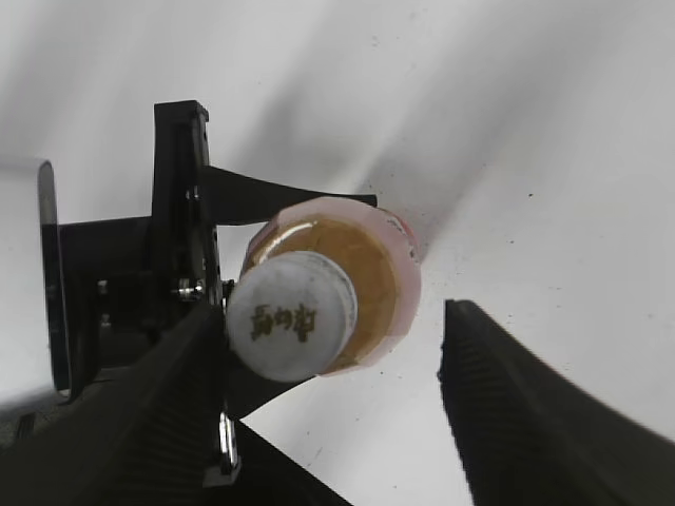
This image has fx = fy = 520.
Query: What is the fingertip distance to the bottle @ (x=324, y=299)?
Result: It measures 11 millimeters.
